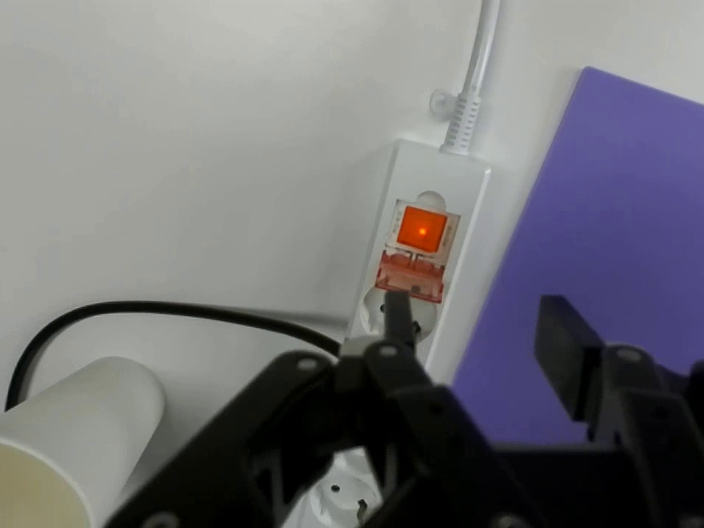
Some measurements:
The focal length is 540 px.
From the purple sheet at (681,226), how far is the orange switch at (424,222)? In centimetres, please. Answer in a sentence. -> The purple sheet at (681,226) and the orange switch at (424,222) are 14.8 cm apart.
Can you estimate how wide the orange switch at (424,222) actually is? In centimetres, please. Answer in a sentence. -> Side to side, the width of the orange switch at (424,222) is about 2.2 cm.
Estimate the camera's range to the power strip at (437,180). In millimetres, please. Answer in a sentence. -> From where the picture was taken, the power strip at (437,180) is about 266 mm away.
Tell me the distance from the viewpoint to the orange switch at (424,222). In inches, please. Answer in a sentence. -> From where the picture was taken, the orange switch at (424,222) is about 10.8 in away.
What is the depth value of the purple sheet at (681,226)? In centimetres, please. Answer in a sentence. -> In this image, the depth of the purple sheet at (681,226) is roughly 30.0 cm.
